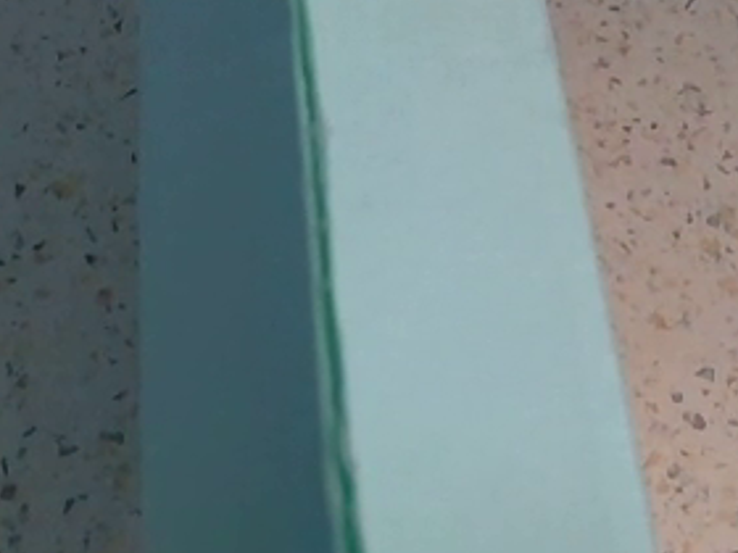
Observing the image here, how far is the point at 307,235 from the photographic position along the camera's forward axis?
7.5 centimetres

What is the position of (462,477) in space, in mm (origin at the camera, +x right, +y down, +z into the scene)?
(7, 14, 73)

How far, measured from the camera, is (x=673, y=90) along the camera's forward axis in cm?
21.9

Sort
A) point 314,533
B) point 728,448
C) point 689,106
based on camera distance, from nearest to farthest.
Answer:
point 314,533 < point 728,448 < point 689,106

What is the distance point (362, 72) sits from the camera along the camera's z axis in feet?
0.275

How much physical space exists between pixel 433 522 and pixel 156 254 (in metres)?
0.034

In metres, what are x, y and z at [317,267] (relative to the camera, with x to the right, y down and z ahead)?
(-0.004, -0.001, 0.074)

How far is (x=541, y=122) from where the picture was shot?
91 millimetres

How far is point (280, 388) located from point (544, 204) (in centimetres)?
2.9

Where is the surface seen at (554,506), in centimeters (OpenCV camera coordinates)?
(1.4, 1.7, 7.5)

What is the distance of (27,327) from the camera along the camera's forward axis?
20.3cm

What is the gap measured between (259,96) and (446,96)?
0.016 meters

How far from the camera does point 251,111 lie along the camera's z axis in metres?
0.083

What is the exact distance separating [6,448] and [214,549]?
134 mm

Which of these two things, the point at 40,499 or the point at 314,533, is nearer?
the point at 314,533

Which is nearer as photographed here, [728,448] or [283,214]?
[283,214]

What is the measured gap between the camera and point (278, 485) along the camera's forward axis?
0.235 ft

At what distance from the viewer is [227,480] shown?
75mm

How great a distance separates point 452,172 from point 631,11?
160 millimetres

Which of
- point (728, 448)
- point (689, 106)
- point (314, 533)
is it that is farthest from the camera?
point (689, 106)

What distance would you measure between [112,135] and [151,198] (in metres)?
0.135

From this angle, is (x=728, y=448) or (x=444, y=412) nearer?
(x=444, y=412)

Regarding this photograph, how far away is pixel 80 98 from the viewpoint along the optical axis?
0.222m
